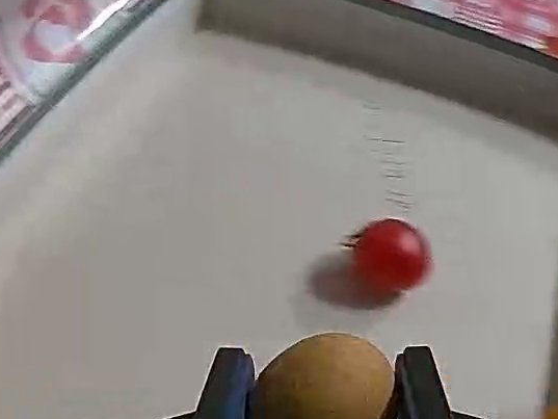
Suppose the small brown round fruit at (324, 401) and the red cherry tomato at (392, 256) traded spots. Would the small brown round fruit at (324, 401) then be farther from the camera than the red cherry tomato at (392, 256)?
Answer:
Yes.
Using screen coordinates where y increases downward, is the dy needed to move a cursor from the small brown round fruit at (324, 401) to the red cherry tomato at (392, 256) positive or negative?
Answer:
Negative.
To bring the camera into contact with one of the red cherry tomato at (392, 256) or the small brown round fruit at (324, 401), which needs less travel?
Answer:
The small brown round fruit.
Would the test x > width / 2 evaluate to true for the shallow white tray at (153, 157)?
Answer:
No.
